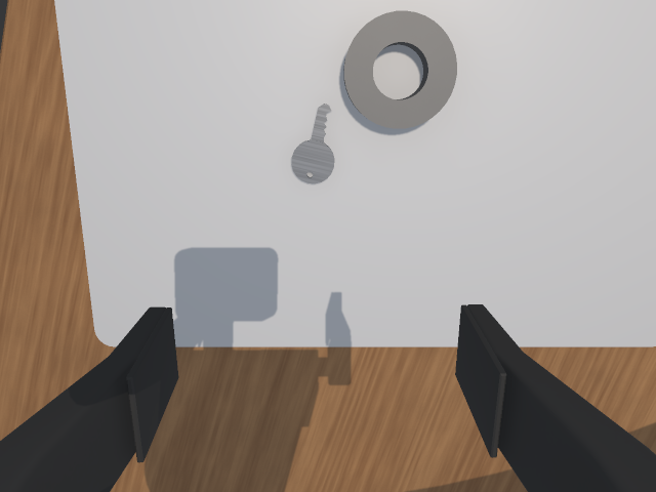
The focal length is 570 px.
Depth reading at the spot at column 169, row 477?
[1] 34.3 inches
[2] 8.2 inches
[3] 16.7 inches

3

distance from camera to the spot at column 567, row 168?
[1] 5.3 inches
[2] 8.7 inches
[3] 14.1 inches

3

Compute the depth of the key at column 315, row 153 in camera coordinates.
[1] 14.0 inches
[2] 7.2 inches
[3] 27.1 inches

1

